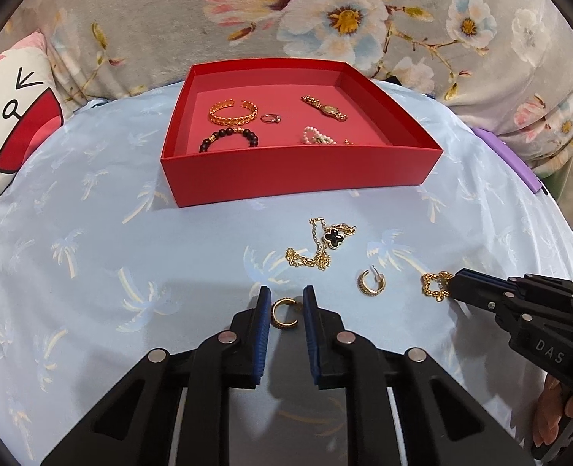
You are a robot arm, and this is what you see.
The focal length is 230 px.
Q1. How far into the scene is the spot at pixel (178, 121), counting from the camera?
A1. approximately 177 millimetres

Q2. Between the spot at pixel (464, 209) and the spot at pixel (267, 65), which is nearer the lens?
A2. the spot at pixel (464, 209)

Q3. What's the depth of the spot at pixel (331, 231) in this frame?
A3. approximately 164 millimetres

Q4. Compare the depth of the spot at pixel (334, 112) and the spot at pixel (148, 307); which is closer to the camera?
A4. the spot at pixel (148, 307)

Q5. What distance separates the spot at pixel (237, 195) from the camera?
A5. approximately 173 millimetres

